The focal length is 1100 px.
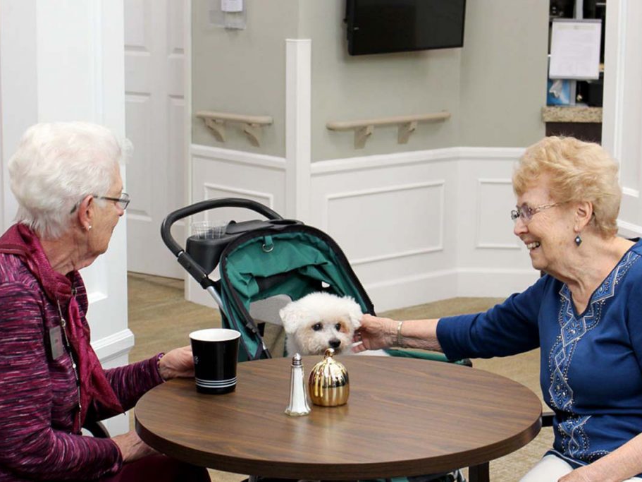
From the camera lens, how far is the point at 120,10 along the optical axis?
298cm

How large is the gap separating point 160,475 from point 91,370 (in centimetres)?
27

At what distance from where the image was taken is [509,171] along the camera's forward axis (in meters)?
5.83

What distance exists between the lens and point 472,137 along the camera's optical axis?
5.83 meters

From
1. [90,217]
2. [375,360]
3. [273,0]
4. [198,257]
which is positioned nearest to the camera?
[90,217]

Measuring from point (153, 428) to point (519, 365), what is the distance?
2.87 m

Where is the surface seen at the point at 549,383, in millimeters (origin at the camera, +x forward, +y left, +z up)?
(2295, -475, -296)

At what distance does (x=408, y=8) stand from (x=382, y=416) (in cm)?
356

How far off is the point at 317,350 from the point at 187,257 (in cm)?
44

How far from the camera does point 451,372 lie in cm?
239

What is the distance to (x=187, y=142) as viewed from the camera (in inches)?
224

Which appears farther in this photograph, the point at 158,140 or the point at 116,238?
the point at 158,140

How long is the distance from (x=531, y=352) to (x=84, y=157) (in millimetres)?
3237

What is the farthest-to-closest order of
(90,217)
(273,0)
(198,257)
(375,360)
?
(273,0) → (198,257) → (375,360) → (90,217)

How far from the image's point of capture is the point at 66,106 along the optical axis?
277 cm

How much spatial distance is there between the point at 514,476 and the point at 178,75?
324 centimetres

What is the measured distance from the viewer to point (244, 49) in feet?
17.4

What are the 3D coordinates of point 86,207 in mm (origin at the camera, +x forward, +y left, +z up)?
(2064, 439, 62)

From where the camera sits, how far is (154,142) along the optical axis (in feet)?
19.9

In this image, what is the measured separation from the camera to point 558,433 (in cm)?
230

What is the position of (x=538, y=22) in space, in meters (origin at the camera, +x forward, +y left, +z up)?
(5.63, -1.11, 1.11)

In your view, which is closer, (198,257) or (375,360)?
(375,360)
